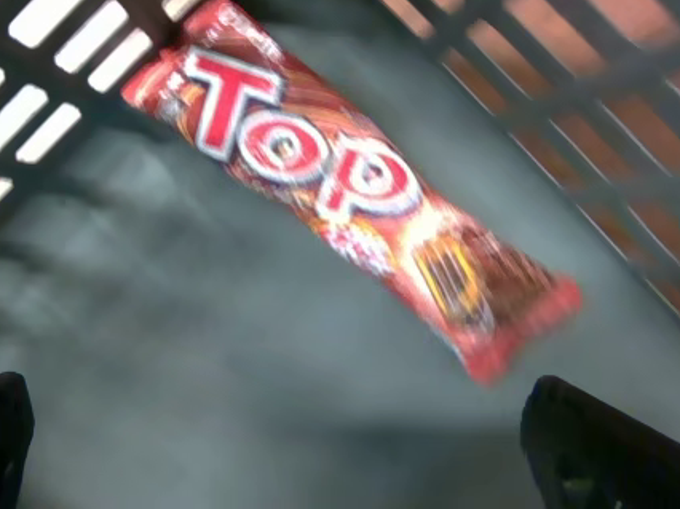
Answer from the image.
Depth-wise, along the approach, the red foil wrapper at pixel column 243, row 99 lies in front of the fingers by eleven centimetres.
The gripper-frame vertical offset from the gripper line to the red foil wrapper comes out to three centimetres up.
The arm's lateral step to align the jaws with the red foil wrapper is one centimetre to the left.
